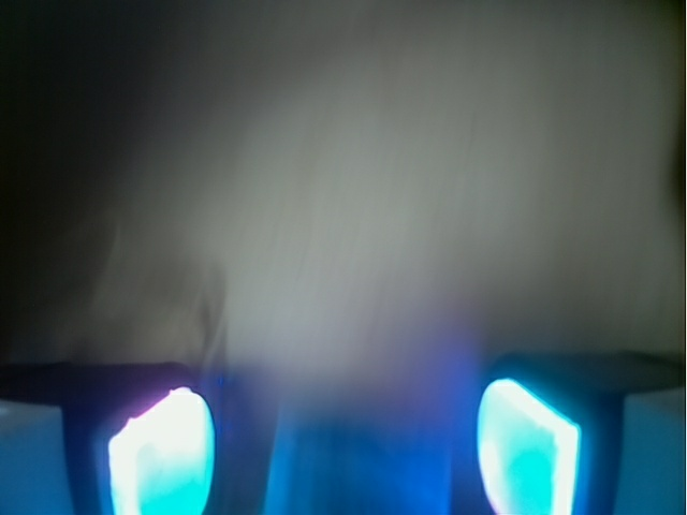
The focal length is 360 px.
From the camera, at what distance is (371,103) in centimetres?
7.8

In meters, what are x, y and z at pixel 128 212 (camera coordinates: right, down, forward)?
(-0.049, -0.012, 0.085)

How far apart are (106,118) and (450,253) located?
8.8 centimetres

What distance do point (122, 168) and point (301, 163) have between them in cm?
4.5

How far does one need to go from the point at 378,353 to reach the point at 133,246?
64 millimetres

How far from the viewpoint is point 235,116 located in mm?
83

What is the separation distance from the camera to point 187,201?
0.084 metres

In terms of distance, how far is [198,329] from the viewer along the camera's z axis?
8.3 centimetres

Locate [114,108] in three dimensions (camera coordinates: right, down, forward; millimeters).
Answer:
(-52, -38, 84)

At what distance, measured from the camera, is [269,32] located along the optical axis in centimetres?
8.0

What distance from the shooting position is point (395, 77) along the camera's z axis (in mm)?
77

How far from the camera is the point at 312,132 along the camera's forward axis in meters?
0.080

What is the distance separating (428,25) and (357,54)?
0.057ft

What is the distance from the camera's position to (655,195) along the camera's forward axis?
0.066 m

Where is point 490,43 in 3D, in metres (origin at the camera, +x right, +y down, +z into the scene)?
(0.036, -0.048, 0.074)

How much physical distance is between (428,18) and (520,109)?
0.097ft

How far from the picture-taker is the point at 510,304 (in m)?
0.070

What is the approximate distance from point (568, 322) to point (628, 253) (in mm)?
18
